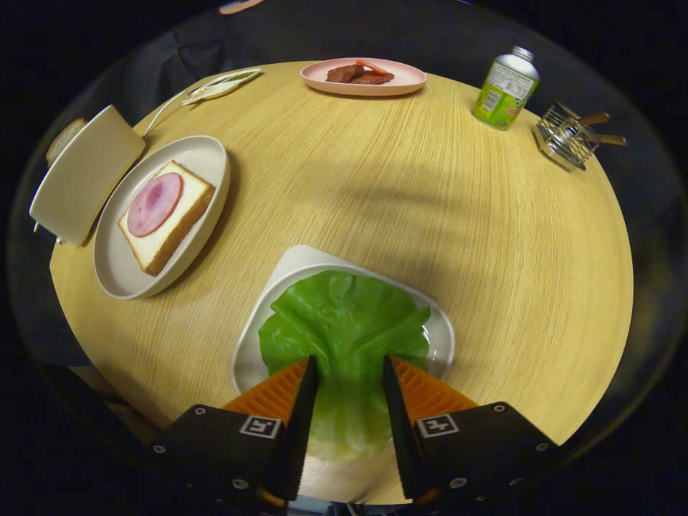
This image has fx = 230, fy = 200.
Q1. The green lettuce leaf seen at 345,322 is how far from the white tray seen at 437,333? Roughly is fine.
A1. 7 centimetres

Q2. The round wooden table seen at 388,201 is how far from the surface at 364,210? Roughly is fine.
A2. 2 centimetres

Q3. The surface at 165,309 is how far from the surface at 476,256? Roughly is fine.
A3. 29 centimetres

Q4. The surface at 540,333 is how far from the surface at 413,281? Roughly is fine.
A4. 13 centimetres

Q5. The surface at 388,206 is how far from the surface at 442,169? Roughly is fine.
A5. 8 centimetres

Q6. quick check: the green lettuce leaf seen at 345,322 or the round wooden table seen at 388,201 closer to cam?
A6. The green lettuce leaf is closer.

Q7. Given the white tray seen at 437,333 and the surface at 442,169, return the one closer to the camera.
A7. The white tray seen at 437,333 sits closer.

